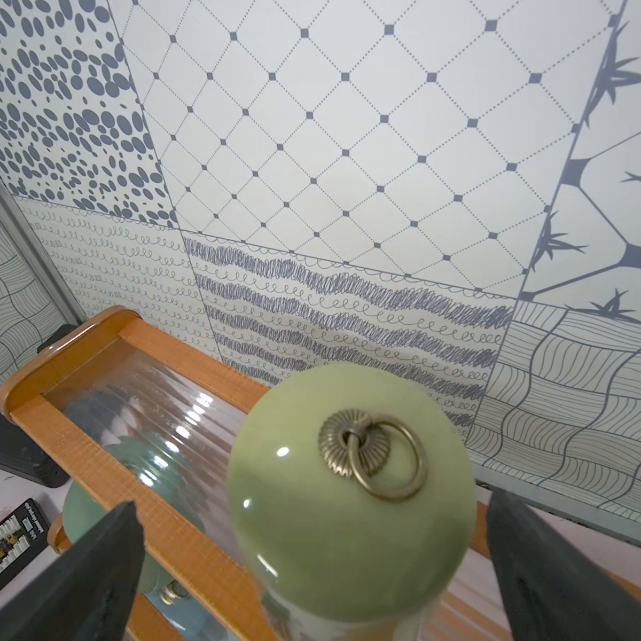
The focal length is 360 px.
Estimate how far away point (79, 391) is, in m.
0.259
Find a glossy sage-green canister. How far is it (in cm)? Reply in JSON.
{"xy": [354, 557], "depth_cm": 9.2}
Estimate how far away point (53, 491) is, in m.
0.510
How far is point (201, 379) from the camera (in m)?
0.254
